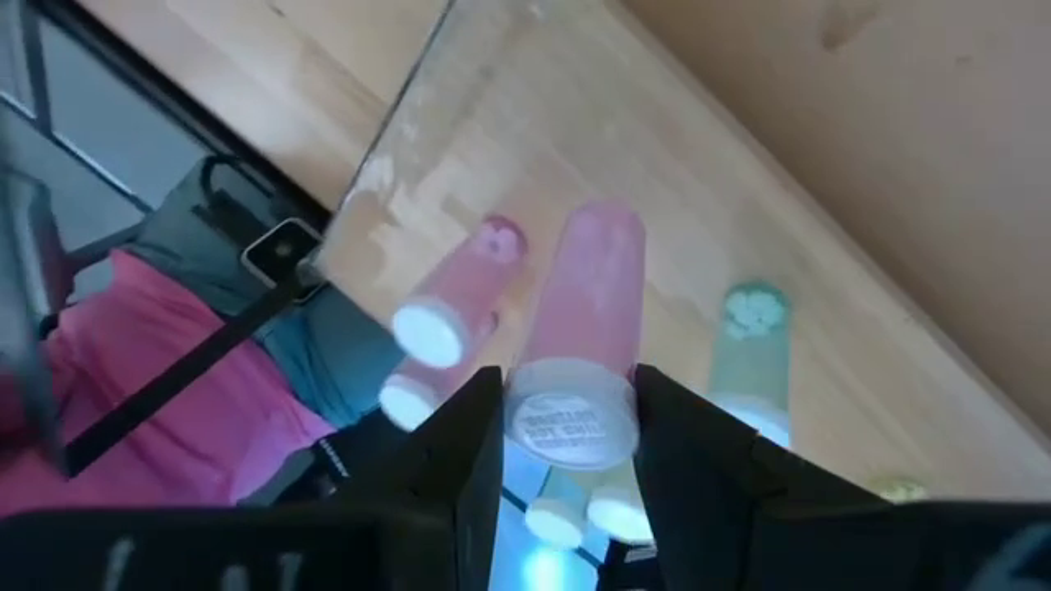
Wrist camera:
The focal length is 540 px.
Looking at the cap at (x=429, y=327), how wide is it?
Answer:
2.7cm
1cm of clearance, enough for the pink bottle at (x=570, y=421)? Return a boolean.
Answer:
False
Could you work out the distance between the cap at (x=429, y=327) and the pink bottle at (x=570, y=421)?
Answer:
8.8cm
